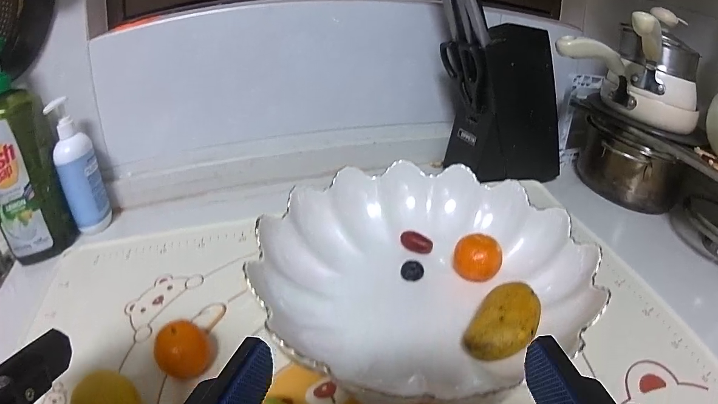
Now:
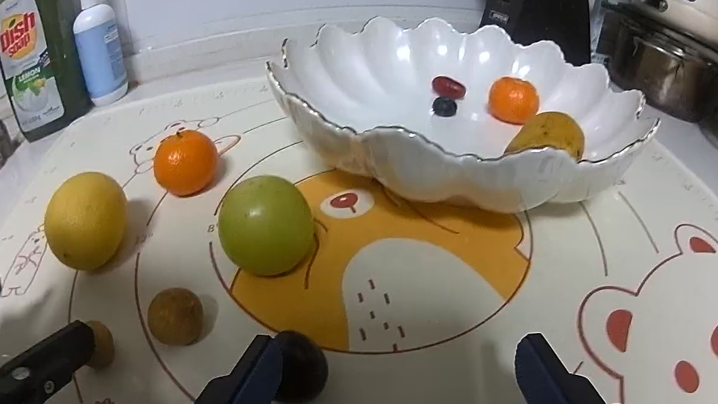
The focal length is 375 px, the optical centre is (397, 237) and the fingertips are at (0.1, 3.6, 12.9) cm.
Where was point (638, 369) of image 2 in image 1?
out of view
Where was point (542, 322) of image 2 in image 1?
out of view
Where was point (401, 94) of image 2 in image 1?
[372, 252]
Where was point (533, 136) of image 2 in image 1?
[490, 322]
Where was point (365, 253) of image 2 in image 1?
out of view
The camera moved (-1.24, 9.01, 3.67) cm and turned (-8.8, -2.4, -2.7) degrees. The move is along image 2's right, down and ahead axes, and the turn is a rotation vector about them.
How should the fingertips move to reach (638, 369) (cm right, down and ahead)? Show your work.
Match in image 1: out of view, so can't triangulate
Estimated depth ≈ 15.0 cm
Right of the camera ≈ 11.9 cm
Down from the camera ≈ 6.5 cm
Offset = (right, down, depth) - fingertips = (11.9, 6.5, 15.0) - (0.1, 3.6, 12.9) = (11.8, 2.9, 2.1) cm
Is that point where the fingertips would close? no
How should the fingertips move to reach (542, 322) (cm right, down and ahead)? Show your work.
Match in image 1: out of view, so can't triangulate
Estimated depth ≈ 17.1 cm
Right of the camera ≈ 7.1 cm
Down from the camera ≈ 4.1 cm
Offset = (right, down, depth) - fingertips = (7.1, 4.1, 17.1) - (0.1, 3.6, 12.9) = (7.0, 0.5, 4.2) cm
Is that point where the fingertips would close? no
